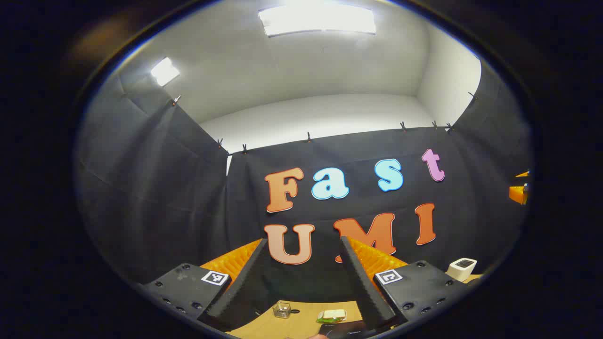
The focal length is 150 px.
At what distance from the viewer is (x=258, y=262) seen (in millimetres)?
96

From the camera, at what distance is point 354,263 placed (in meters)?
0.083

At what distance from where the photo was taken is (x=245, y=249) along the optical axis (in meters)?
0.106

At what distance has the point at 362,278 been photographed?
2.49 inches

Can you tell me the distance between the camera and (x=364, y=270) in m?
0.071
